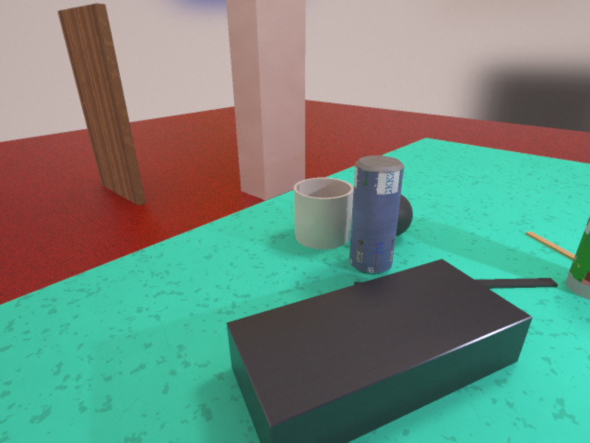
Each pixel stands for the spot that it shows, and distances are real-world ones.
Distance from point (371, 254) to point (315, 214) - 93mm
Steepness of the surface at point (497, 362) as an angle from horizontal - 90 degrees
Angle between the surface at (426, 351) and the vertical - 90 degrees
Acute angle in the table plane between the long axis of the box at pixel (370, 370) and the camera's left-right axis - 24 degrees
